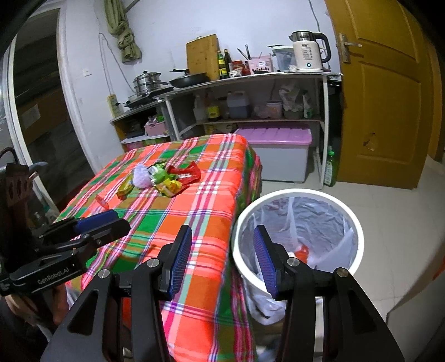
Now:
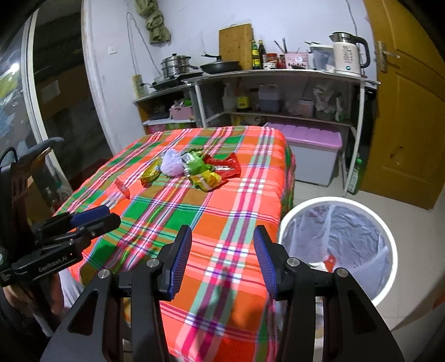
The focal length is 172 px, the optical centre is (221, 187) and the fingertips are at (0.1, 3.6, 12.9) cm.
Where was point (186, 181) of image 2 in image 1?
[154, 191]
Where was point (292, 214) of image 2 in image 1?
[249, 209]
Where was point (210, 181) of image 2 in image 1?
[171, 188]
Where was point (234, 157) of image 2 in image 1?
[194, 164]
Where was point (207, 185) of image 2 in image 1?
[169, 191]
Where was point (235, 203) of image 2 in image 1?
[193, 204]
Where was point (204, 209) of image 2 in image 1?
[168, 212]
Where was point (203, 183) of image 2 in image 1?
[166, 190]
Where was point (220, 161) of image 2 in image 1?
[182, 169]
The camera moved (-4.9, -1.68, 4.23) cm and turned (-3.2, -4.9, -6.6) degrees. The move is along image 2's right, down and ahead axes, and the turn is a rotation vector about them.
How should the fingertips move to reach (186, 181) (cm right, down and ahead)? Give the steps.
In image 1: (154, 191)
Lens distortion: too large to triangulate
Estimated depth ≈ 34.9 cm
Right of the camera ≈ -7.3 cm
Down from the camera ≈ -1.1 cm
From the fingertips = (right, down, depth) - fingertips = (-7.3, -1.1, 34.9) - (0.1, 3.6, 12.9) = (-7.4, -4.7, 22.0) cm
Between the fingers? no
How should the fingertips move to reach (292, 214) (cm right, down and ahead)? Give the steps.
In image 1: (249, 209)
Lens distortion: too large to triangulate
Estimated depth ≈ 29.3 cm
Right of the camera ≈ 13.0 cm
Down from the camera ≈ 5.0 cm
From the fingertips = (right, down, depth) - fingertips = (13.0, 5.0, 29.3) - (0.1, 3.6, 12.9) = (12.9, 1.4, 16.4) cm
Between the fingers? no
